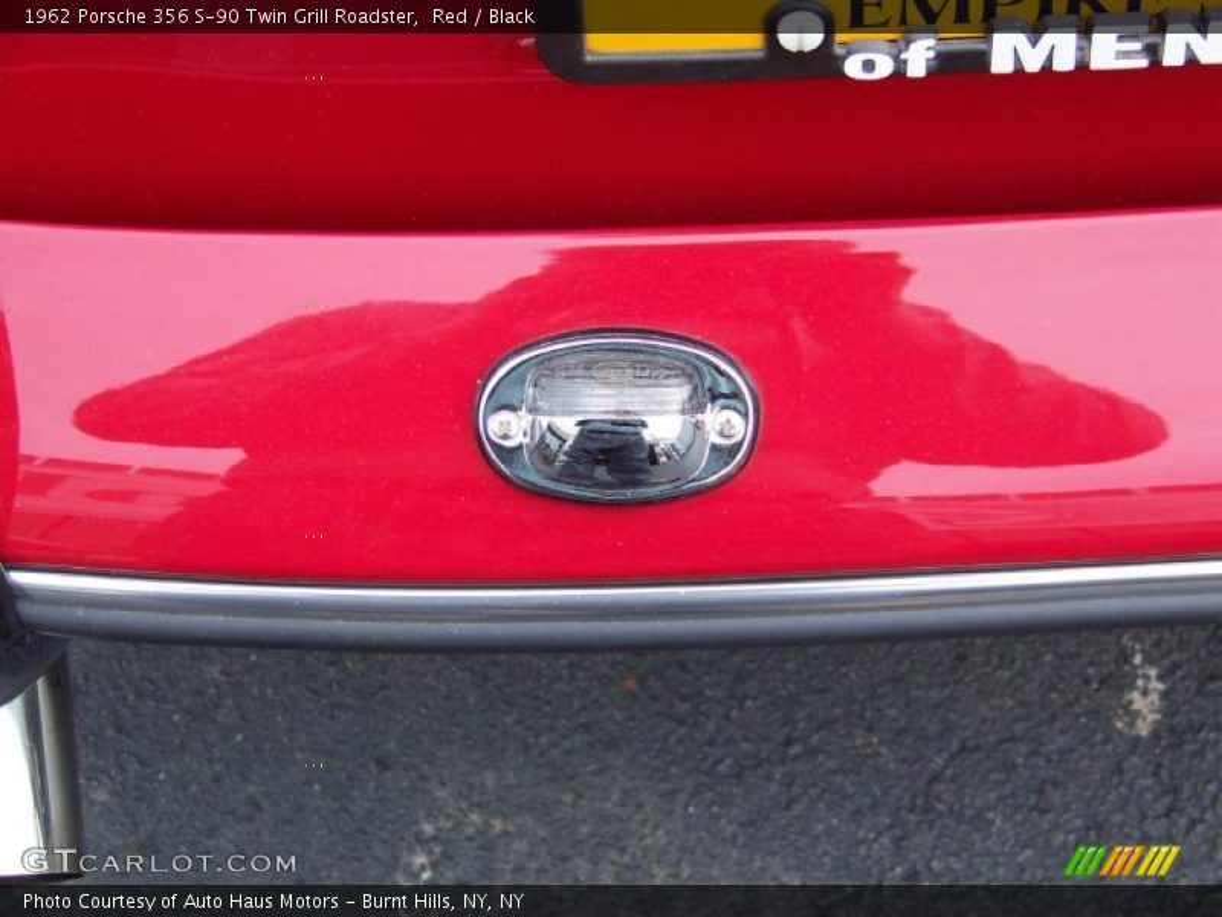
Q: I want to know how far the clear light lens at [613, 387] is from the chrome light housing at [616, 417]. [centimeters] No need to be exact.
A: Somewhere around 1 centimeter.
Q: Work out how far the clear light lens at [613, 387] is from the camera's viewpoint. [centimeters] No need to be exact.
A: Somewhere near 63 centimeters.
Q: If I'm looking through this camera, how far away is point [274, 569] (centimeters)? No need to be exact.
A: Close to 64 centimeters.
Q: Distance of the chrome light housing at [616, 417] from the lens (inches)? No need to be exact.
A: Roughly 25 inches from the viewpoint.
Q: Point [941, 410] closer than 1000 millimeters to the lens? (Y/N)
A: Y
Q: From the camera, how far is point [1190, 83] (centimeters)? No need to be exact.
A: It's 60 centimeters away.
